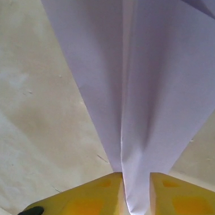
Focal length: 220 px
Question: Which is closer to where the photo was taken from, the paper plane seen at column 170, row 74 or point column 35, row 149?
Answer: the paper plane seen at column 170, row 74

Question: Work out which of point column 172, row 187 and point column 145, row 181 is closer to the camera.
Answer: point column 172, row 187

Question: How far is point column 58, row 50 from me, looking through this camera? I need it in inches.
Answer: 4.2 inches

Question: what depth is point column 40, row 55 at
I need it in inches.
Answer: 4.5 inches

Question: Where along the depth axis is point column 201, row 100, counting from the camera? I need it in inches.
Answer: 3.3 inches

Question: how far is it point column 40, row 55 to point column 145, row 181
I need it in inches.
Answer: 3.2 inches

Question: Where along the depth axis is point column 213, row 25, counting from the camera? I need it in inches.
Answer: 2.9 inches

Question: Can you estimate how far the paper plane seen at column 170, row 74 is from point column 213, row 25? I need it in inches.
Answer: 0.9 inches

